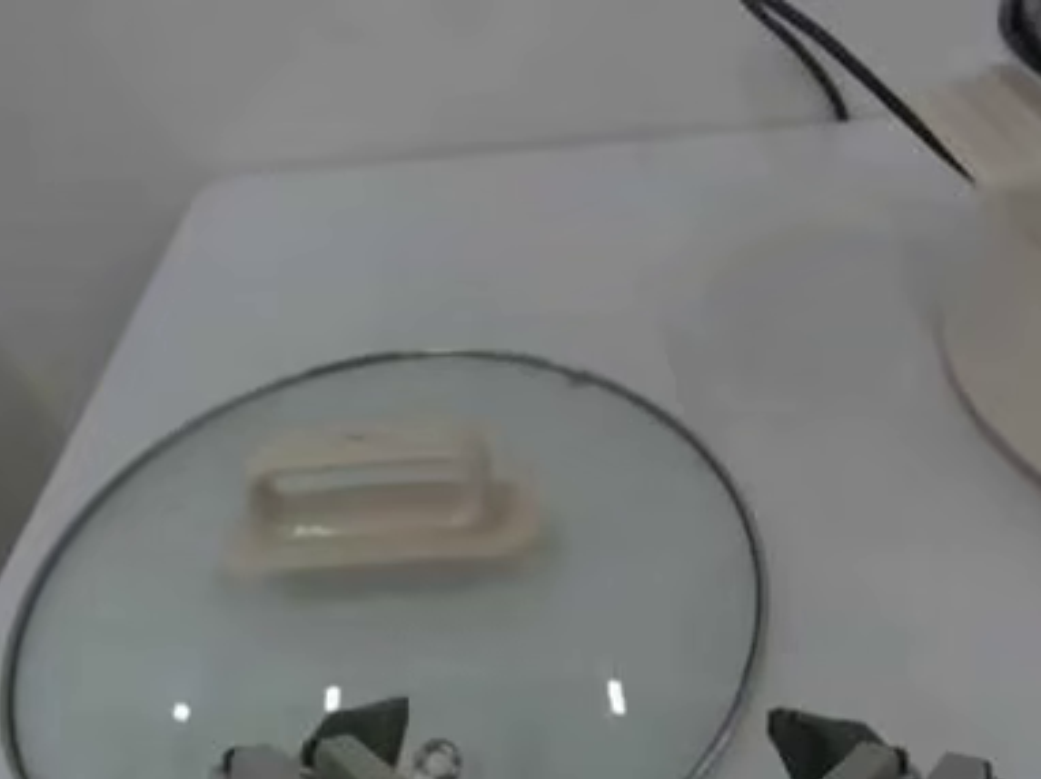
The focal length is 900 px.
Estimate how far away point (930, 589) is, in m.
0.334
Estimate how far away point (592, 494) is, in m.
0.371
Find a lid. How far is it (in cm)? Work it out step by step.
Pixel: (445, 529)
Edge pixels: (5, 732), (743, 509)
Span in the image = sqrt((743 - 5)^2 + (732 - 509)^2) = 771 px
Actual span: about 28.3 cm
Depth = focal length * actual span / span in the image = 900 * 28.3 / 771 = 33.0 cm
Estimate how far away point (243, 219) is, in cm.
58.1
